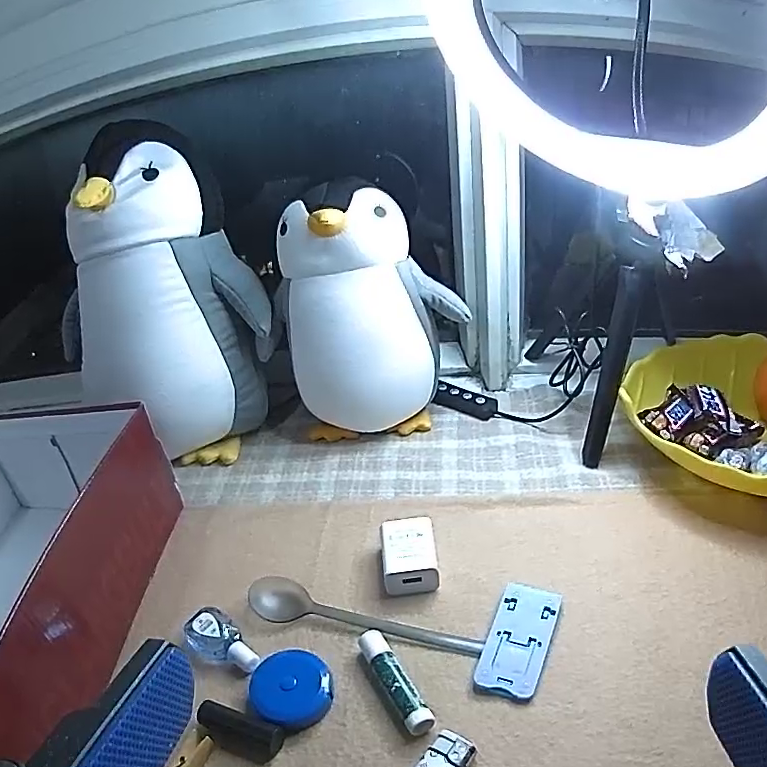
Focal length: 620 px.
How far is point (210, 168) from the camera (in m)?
0.445
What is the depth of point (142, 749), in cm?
8.7
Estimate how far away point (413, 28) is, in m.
0.389
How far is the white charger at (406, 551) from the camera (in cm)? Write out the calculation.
Actual size: about 5.1 cm
Edges: (403, 519), (412, 593)
Size in pixels = sqrt((412 - 403)^2 + (593 - 519)^2) = 75 px
Depth = focal length * actual size / size in pixels = 620 * 5.1 / 75 = 42.2 cm
